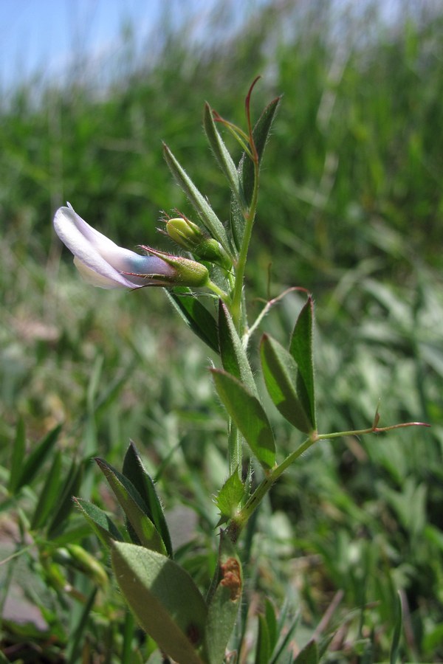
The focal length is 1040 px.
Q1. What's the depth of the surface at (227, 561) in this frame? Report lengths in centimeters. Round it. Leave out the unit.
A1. 15

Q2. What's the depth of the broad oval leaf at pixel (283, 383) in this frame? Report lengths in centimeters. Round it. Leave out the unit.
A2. 16

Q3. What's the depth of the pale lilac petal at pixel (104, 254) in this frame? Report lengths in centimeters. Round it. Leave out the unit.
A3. 16

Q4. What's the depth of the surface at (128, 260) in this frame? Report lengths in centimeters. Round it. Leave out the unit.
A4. 16

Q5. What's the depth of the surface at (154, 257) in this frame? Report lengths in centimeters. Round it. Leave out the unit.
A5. 16

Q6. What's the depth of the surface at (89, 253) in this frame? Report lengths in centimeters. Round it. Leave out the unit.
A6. 16

